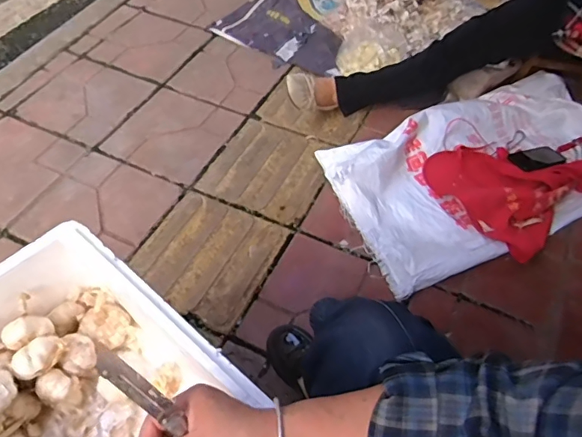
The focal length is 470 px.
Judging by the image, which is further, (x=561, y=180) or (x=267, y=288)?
(x=561, y=180)

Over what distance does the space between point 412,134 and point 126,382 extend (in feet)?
3.399

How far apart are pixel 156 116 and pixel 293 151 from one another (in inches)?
16.35

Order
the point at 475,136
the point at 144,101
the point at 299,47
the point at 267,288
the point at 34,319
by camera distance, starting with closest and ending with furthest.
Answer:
1. the point at 34,319
2. the point at 267,288
3. the point at 475,136
4. the point at 144,101
5. the point at 299,47

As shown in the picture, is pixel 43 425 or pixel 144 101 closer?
pixel 43 425

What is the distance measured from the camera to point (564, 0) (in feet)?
3.788

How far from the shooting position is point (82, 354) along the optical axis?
2.055ft

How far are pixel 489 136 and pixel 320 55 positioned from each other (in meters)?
0.609

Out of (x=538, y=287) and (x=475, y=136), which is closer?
(x=538, y=287)

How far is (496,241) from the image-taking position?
1.082m

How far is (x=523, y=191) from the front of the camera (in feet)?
3.610

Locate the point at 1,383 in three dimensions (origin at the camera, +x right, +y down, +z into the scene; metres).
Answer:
(-0.334, 0.191, 0.558)

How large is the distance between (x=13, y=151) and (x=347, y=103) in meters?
0.914

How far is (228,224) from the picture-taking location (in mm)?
1137

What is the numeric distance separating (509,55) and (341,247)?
2.610ft

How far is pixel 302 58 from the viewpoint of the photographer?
5.111 ft

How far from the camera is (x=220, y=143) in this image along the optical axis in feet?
4.280

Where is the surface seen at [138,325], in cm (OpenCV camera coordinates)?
(-21.9, 15.4, 68.4)

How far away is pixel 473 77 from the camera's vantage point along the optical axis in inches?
53.41

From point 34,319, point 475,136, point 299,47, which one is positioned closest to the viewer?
point 34,319

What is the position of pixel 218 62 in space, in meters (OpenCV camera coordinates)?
(-0.233, -0.502, 1.528)

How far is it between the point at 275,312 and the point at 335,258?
0.190 meters

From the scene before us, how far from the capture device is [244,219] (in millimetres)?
1143
